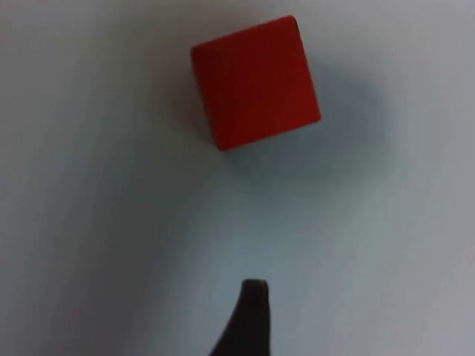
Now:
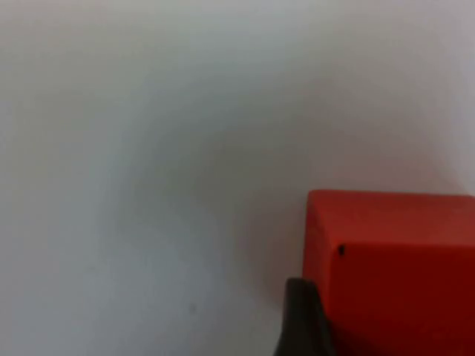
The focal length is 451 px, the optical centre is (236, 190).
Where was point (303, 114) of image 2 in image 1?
[190, 17]
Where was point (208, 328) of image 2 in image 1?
[155, 157]
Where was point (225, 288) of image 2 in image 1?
[162, 129]
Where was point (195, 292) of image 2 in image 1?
[144, 135]
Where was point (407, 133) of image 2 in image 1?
[248, 22]
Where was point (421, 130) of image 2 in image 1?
[255, 19]
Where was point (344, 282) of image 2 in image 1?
[215, 59]
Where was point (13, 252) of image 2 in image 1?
[22, 126]
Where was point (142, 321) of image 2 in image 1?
[112, 159]
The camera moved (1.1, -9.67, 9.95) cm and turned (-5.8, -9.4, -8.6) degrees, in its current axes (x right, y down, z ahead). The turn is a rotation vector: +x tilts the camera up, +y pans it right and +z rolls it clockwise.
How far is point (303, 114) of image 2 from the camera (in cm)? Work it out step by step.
In image 1: (190, 17)
Lens distortion: small
With the camera's turn undone = (190, 17) rotated by (5.8, 9.4, 8.6) degrees = (295, -37)
Shift in y = -37 - 114 = -151 px
Pixels from centre = -37 - 190 = -227 px
Depth = (focal length × move down - pixels from centre × move ahead) / shift = (451 × (-9.67) - (-227) × 9.95) / (-151) = (-4361.17 - (-2258.65)) / (-151) = -2102.52 / (-151) = 13.9 cm
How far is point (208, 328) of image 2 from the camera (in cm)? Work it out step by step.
In image 1: (155, 157)
Lens distortion: small
With the camera's turn undone = (155, 157) rotated by (5.8, 9.4, 8.6) degrees = (238, 105)
Shift in y = 105 - 328 = -223 px
Pixels from centre = 105 - 190 = -85 px
Depth = (focal length × move down - pixels from centre × move ahead) / shift = (451 × (-9.67) - (-85) × 9.95) / (-223) = (-4361.17 - (-845.75)) / (-223) = -3515.42 / (-223) = 15.8 cm
